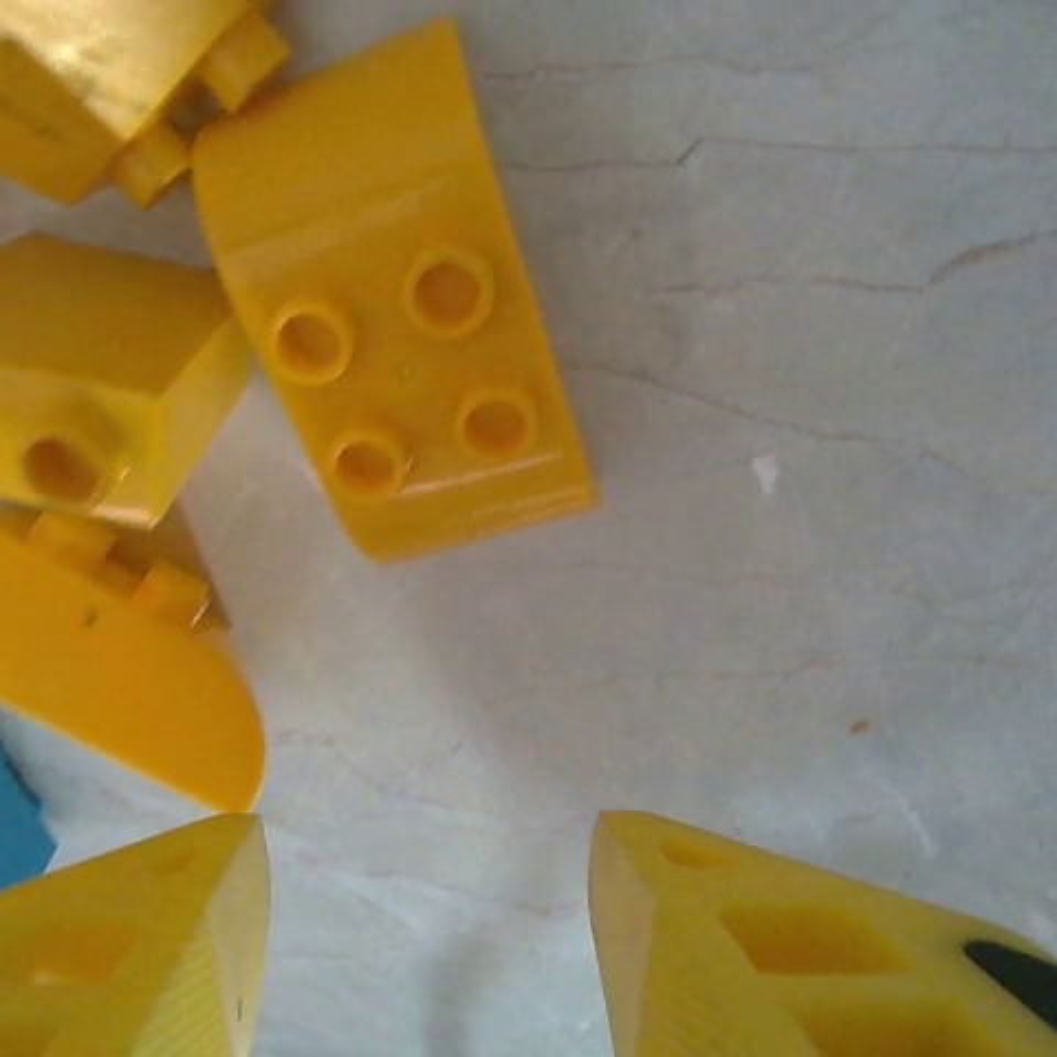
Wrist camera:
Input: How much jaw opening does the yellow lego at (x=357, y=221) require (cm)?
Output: 3.0
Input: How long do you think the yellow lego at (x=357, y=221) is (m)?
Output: 0.058
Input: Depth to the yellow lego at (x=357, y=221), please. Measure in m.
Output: 0.089
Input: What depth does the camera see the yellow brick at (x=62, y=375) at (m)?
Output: 0.082
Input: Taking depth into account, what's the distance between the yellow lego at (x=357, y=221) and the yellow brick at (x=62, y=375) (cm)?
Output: 3.3
